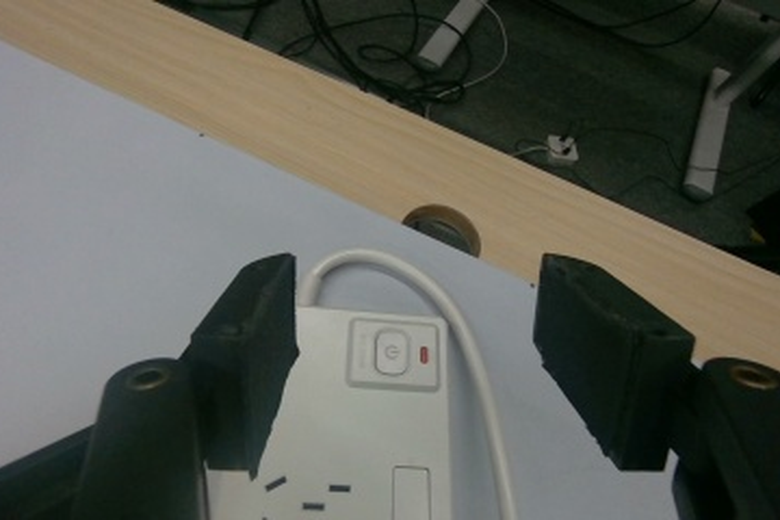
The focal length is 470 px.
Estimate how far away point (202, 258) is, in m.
0.233
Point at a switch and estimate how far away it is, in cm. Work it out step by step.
Pixel: (393, 352)
Edge pixels: (392, 330), (392, 373)
Size in pixels = 373 - 330 = 43 px
Real size ≈ 1.8 cm
Distance = focal length * real size / size in pixels = 470 * 1.8 / 43 = 19.7 cm
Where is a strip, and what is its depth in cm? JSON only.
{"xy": [382, 445], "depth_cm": 17.9}
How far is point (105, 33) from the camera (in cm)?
32.5
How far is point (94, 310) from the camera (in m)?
0.215
